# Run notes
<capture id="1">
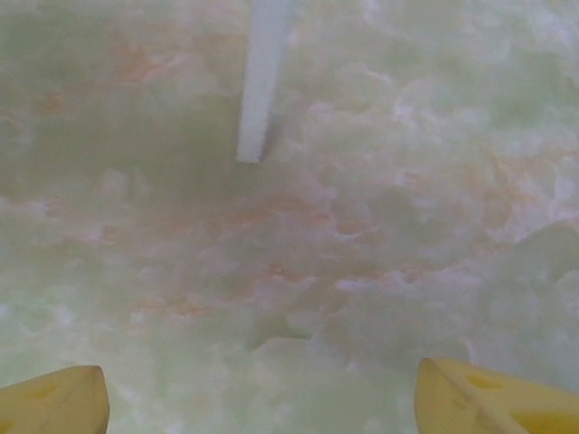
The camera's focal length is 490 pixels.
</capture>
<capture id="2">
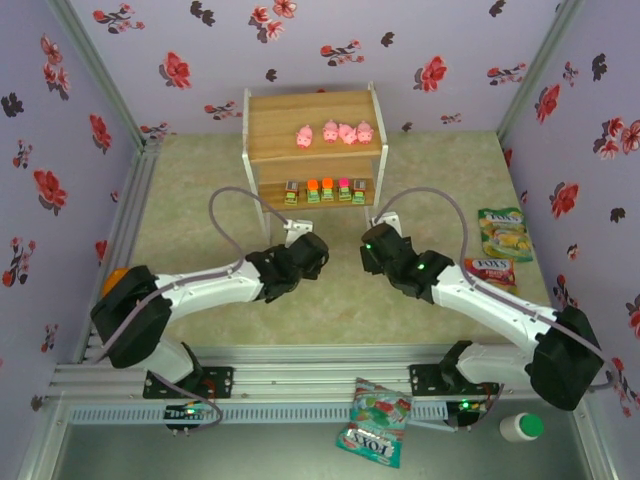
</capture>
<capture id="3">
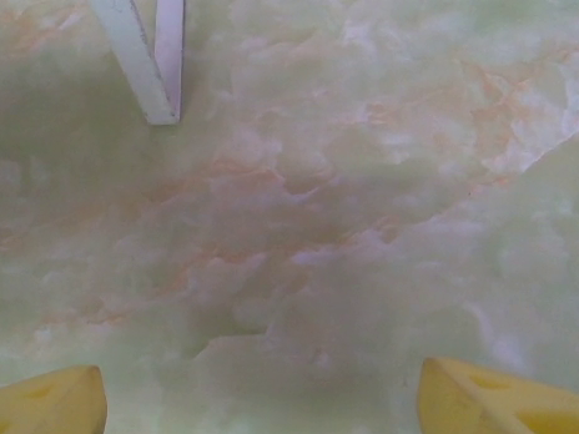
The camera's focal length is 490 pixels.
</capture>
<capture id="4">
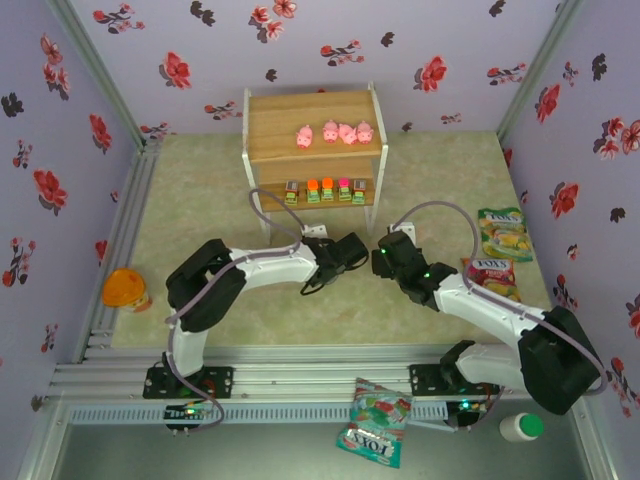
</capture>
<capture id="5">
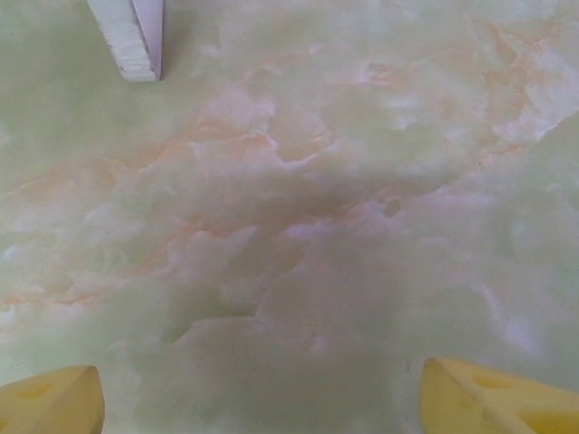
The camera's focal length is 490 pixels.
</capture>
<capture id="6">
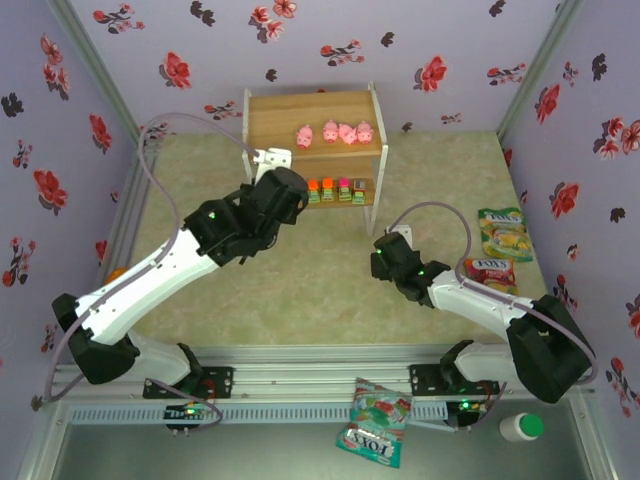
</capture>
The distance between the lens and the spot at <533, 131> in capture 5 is 18.0cm.
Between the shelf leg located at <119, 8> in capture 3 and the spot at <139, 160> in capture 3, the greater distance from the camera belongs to the spot at <139, 160> in capture 3.
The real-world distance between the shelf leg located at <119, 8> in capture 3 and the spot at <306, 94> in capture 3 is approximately 9.3cm.
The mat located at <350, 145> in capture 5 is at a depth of 17.3cm.
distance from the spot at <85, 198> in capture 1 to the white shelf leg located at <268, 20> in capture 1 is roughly 13.7cm
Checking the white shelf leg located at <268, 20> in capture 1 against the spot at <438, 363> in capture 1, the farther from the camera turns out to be the white shelf leg located at <268, 20> in capture 1.
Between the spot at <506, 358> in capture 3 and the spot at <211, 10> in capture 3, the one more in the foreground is the spot at <506, 358> in capture 3.
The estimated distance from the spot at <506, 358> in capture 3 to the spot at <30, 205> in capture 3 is 18.4cm.
